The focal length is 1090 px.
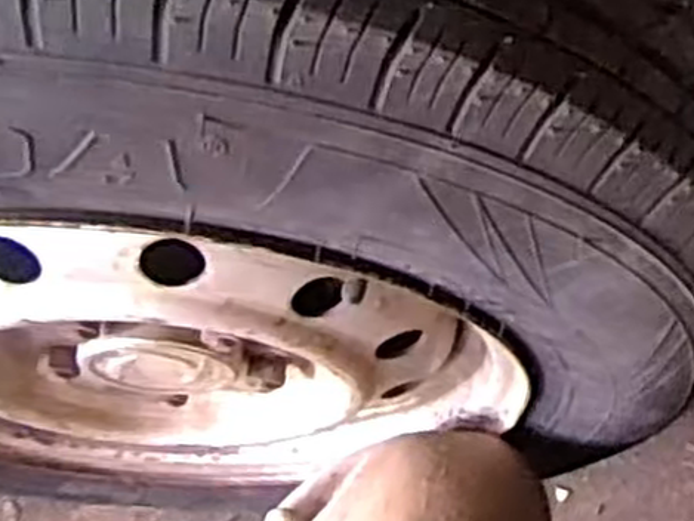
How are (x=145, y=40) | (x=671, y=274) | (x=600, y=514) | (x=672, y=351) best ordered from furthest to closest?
(x=600, y=514), (x=672, y=351), (x=671, y=274), (x=145, y=40)

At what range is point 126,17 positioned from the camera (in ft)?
1.037

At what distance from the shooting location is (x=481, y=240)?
1.259 ft

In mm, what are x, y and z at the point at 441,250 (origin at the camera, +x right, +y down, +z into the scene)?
(34, -3, 388)

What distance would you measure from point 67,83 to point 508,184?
0.459 ft

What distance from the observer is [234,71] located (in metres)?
0.327

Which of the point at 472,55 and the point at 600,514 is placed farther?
the point at 600,514

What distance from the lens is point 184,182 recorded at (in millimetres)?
355

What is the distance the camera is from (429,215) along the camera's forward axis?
1.211ft

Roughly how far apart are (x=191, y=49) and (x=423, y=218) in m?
0.096

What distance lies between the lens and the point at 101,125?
1.104 feet

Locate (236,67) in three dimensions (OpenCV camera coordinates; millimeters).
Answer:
(-31, -55, 326)

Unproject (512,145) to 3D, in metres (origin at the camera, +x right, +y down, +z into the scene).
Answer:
(0.055, -0.037, 0.355)

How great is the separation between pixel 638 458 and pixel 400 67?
0.674 metres

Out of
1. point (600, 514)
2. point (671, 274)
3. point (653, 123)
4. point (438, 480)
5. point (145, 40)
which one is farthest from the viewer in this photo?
point (600, 514)

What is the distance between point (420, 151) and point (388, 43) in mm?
37

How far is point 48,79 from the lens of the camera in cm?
32.7

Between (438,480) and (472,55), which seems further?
(438,480)

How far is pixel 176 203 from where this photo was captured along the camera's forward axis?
0.373 metres

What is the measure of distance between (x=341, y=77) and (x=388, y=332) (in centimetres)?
23.0

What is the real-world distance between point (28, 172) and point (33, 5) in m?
0.060

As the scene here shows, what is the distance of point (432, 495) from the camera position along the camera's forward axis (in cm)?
56.7
